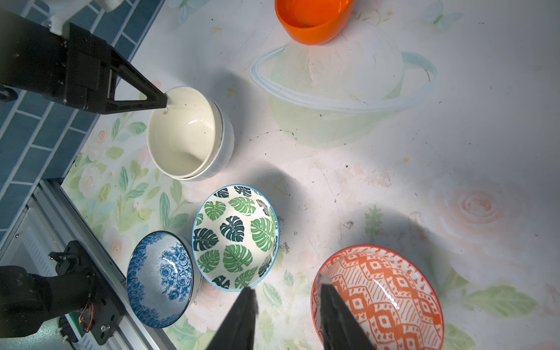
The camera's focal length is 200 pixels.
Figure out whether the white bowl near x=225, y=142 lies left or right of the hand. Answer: left
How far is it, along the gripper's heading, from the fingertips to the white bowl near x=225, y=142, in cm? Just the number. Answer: 20.1
